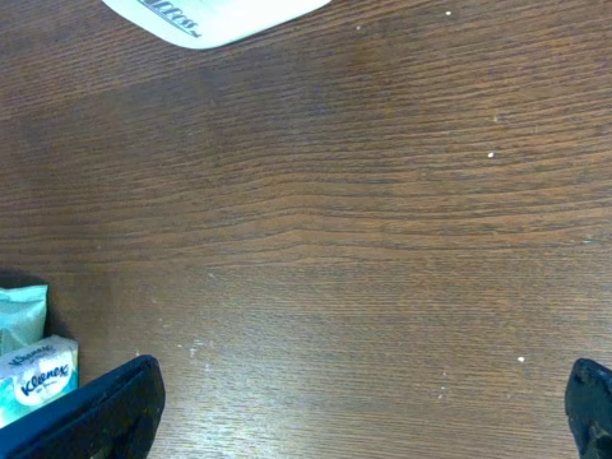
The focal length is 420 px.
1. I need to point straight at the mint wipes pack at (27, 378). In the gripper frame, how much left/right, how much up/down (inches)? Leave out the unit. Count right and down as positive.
(-7.8, 4.3)
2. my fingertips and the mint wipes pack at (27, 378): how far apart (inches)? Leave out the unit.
10.0
